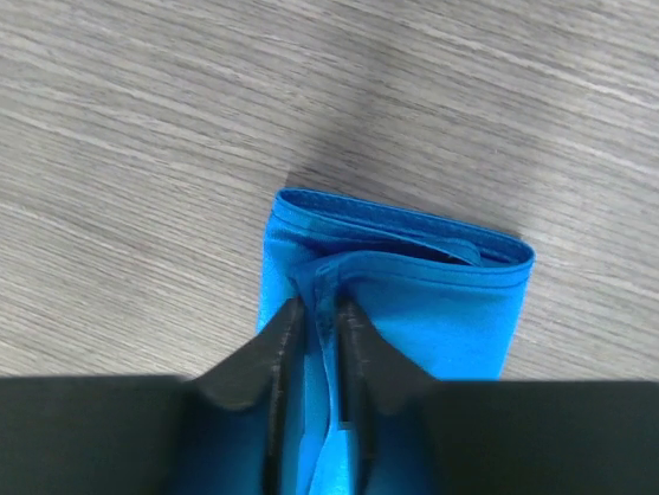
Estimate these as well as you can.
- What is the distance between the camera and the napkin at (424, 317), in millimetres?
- 143 mm
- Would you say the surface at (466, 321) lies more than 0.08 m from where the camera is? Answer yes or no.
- yes
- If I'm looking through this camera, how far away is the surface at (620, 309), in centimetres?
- 15.1 cm
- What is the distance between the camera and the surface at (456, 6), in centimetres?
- 13.3 cm
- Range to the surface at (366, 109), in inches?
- 5.8 in
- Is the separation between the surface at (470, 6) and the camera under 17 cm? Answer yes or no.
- yes
